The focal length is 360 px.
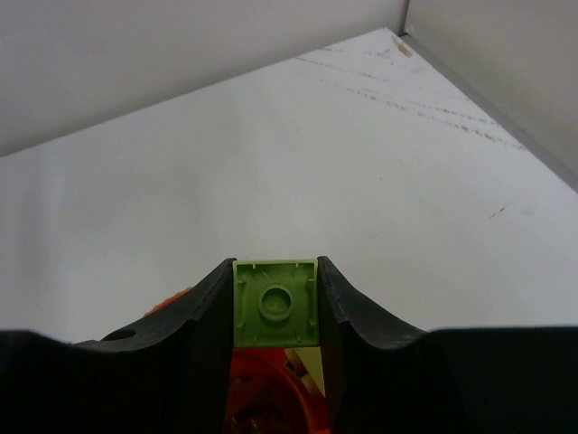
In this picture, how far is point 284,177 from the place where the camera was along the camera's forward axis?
333 millimetres

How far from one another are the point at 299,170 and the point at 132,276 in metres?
0.172

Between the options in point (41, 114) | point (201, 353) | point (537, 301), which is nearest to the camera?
point (201, 353)

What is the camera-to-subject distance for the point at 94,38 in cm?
36.1

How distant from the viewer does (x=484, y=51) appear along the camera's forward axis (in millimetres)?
366

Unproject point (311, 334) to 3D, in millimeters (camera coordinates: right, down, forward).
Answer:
(7, 40, 125)

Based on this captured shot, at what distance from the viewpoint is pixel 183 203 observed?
1.080 feet

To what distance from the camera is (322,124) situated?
1.206 feet

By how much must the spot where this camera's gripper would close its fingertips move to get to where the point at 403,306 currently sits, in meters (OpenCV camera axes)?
(0.085, 0.042, 0.102)

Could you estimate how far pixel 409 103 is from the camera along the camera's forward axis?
0.372m

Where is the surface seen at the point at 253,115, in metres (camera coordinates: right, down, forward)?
(-0.041, -0.113, 0.388)

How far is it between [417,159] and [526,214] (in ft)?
0.323

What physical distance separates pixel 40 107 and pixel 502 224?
0.478m

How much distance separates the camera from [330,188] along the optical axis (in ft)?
1.048

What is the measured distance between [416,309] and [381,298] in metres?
0.025

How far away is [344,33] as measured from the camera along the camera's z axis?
457 mm

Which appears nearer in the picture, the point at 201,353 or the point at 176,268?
the point at 201,353

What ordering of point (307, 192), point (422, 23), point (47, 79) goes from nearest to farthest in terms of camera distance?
point (307, 192), point (47, 79), point (422, 23)

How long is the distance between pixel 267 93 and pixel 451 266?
0.271 meters

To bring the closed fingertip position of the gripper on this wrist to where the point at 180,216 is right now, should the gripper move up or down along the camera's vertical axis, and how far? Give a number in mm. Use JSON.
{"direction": "up", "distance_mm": 22}

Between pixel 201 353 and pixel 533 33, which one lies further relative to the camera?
pixel 533 33

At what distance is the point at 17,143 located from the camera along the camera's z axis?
0.414 meters

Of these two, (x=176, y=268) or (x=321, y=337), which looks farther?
(x=176, y=268)

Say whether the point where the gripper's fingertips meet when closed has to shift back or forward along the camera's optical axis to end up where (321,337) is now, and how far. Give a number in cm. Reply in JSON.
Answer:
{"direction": "back", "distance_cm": 3.4}

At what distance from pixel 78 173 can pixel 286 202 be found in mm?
228

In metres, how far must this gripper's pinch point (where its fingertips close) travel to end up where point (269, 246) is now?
0.144

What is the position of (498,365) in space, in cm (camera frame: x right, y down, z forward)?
(1.9, 1.3, 3.2)
